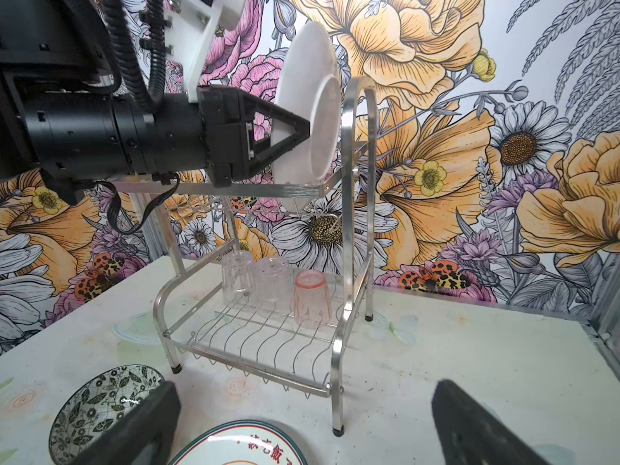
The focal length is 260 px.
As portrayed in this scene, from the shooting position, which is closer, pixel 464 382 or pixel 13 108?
pixel 13 108

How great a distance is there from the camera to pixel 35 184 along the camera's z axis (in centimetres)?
62.7

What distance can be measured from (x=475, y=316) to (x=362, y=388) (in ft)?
0.972

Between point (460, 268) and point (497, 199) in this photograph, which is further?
point (460, 268)

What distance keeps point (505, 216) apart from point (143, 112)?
1.994ft

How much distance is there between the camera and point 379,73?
0.514 meters

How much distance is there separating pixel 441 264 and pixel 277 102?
525 mm

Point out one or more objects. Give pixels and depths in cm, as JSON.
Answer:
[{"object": "sunburst plate", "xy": [240, 444], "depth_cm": 33.3}]

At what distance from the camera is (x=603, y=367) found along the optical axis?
0.419m

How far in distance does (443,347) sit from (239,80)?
0.685 metres

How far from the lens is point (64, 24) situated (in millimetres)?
159

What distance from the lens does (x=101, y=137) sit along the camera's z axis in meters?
0.177

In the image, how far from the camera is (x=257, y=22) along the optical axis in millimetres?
561

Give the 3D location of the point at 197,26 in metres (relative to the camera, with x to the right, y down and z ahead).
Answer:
(-0.081, -0.138, 0.194)

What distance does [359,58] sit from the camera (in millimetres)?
516

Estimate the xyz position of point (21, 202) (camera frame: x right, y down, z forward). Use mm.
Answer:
(-678, -65, 602)

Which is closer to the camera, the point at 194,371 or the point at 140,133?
the point at 140,133

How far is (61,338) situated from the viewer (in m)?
0.565
